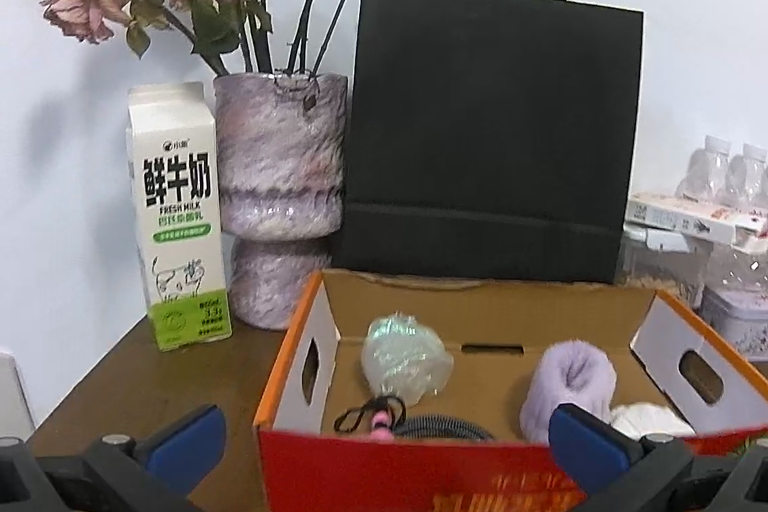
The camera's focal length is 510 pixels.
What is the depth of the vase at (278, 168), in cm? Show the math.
True size ≈ 14.4 cm
Opposite edges: (277, 242), (280, 74)
Size in the image = √((280 - 277)² + (242 - 74)²) = 168 px
Depth = focal length · true size / size in the image = 510 · 14.4 / 168 = 43.7 cm
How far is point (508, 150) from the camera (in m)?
0.42
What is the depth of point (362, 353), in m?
0.37
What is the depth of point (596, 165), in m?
0.41
